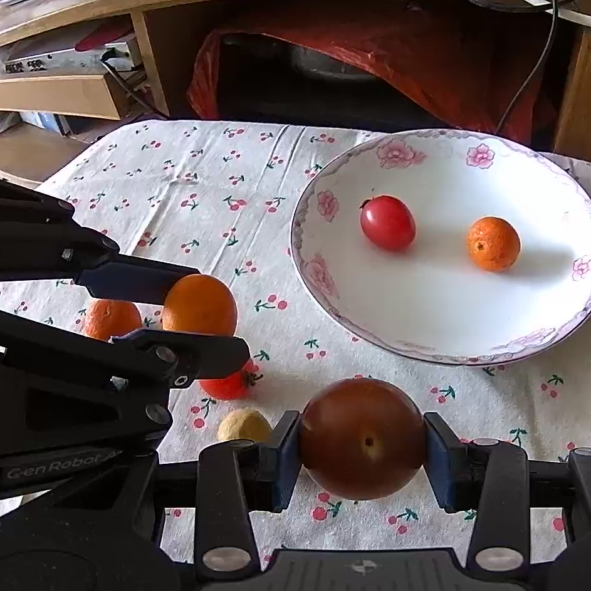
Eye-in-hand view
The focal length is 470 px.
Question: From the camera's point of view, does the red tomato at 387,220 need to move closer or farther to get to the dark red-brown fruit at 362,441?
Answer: closer

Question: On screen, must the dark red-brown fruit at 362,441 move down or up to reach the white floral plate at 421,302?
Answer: up

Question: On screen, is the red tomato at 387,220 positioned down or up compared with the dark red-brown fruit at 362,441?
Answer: up

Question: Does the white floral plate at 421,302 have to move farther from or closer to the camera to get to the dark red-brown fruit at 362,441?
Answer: closer

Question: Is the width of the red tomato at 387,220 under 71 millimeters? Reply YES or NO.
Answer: YES

